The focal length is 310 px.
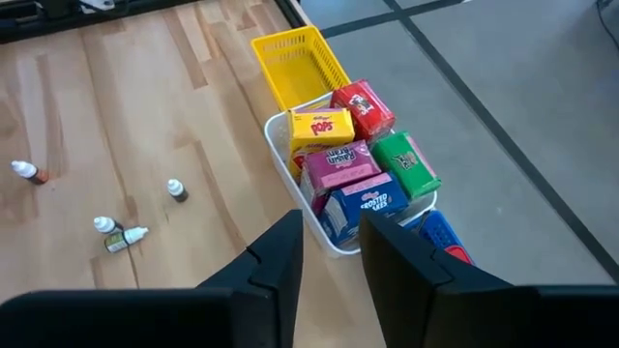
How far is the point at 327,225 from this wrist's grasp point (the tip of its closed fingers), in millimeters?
247

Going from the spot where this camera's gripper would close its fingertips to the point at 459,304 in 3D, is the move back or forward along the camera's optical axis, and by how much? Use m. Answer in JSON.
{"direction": "back", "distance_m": 0.059}

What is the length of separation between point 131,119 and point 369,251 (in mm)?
488

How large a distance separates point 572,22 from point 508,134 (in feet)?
3.72

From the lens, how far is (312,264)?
1.328 ft

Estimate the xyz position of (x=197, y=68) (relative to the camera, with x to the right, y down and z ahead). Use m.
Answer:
(-0.186, -0.174, 0.528)

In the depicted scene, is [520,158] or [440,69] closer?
[520,158]

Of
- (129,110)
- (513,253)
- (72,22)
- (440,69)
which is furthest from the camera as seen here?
(440,69)

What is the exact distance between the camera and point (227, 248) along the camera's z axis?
0.40 m

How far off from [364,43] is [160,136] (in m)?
1.56

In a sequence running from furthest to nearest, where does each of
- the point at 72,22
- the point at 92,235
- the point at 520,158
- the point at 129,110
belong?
1. the point at 520,158
2. the point at 72,22
3. the point at 129,110
4. the point at 92,235

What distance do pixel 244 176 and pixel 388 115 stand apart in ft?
0.71

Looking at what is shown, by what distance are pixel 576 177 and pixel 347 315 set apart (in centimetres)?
170.2

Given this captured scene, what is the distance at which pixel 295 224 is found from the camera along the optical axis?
0.297 ft

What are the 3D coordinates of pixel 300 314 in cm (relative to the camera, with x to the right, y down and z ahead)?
(-0.9, 17.3, 37.8)

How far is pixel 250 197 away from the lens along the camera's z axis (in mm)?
437

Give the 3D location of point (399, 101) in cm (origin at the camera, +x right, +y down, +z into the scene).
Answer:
(47.2, -36.2, 161.4)

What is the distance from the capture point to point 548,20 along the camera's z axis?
6.601 feet

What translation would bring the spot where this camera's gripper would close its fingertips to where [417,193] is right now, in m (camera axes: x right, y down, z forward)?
(0.102, 0.005, 0.214)

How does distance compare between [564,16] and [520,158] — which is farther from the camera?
[564,16]

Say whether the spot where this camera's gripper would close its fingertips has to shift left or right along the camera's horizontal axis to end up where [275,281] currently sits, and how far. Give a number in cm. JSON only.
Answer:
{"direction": "left", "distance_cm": 1.7}

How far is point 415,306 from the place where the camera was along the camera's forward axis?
0.07 metres

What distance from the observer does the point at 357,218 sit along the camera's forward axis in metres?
0.30

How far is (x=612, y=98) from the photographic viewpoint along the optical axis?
5.780 feet

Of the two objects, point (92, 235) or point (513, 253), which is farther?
point (513, 253)

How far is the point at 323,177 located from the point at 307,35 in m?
0.31

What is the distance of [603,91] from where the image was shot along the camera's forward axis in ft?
5.83
